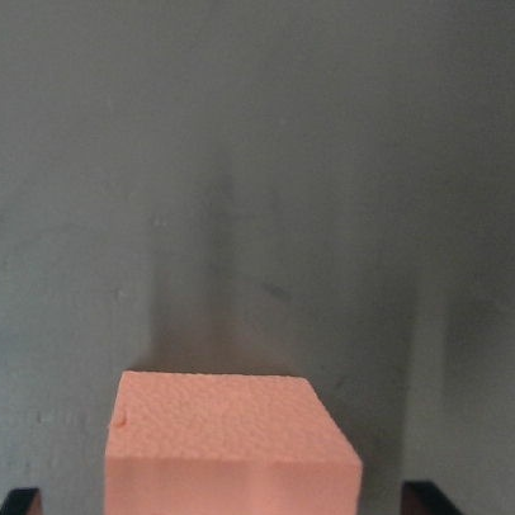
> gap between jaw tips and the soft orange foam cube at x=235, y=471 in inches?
1.3 in.
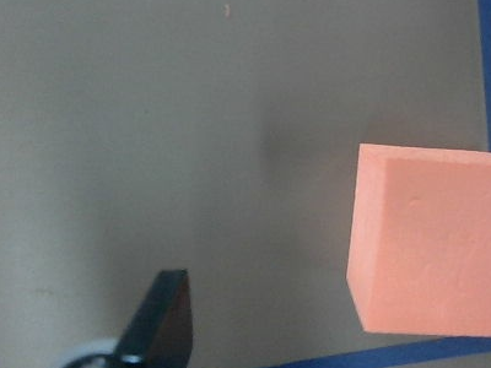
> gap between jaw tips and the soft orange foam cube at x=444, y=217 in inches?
2.2 in.
